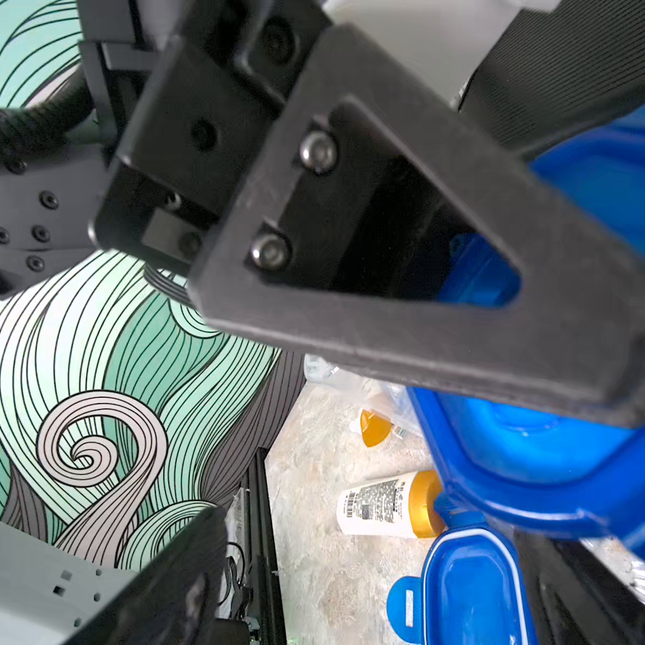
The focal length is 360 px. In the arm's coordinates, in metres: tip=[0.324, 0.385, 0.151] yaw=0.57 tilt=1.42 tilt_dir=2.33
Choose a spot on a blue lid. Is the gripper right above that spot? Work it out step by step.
Blue lid: pixel (459, 606)
Going straight down, the gripper lands at: (634, 624)
Gap right in the picture ≈ -0.091 m
Gap up in the picture ≈ 0.023 m
Picture right, in the arm's axes = (cos(yaw), sin(yaw)) = (cos(0.57), sin(0.57)) = (0.842, 0.540)
Picture up, in the arm's axes = (-sin(yaw), cos(yaw)) = (-0.540, 0.842)
Move = gap right · picture right + gap up · picture up = -0.091 · (0.842, 0.540) + 0.023 · (-0.540, 0.842) = (-0.089, -0.030) m
New position = tip + move = (0.324, 0.385) + (-0.089, -0.030) = (0.235, 0.355) m
Distance to move = √((-0.089)² + (-0.030)²) = 0.094 m
Lined up (within 0.02 m)? 0.094 ≥ 0.02, so no
